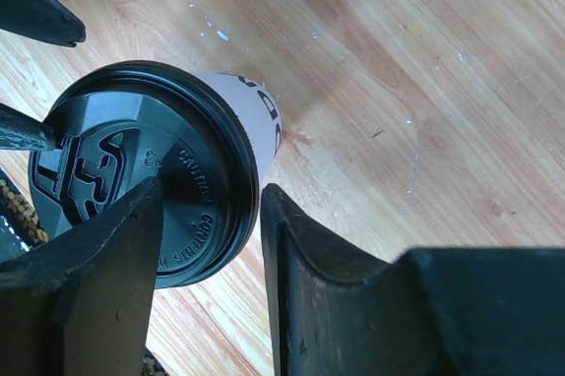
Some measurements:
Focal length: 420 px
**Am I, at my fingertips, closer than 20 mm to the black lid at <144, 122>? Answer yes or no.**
no

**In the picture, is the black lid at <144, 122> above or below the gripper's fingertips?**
above

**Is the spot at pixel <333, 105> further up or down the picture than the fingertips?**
up

